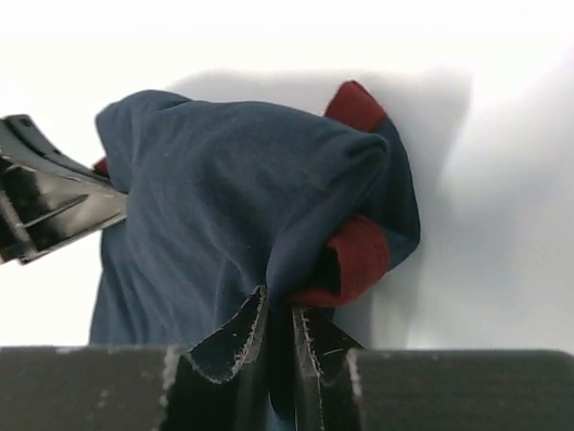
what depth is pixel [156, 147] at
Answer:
Estimated at 21.5 centimetres.
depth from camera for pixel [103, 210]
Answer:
29.3 centimetres or so.
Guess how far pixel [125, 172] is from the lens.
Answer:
Roughly 27.4 centimetres.
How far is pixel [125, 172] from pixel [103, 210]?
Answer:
They're about 3.8 centimetres apart.
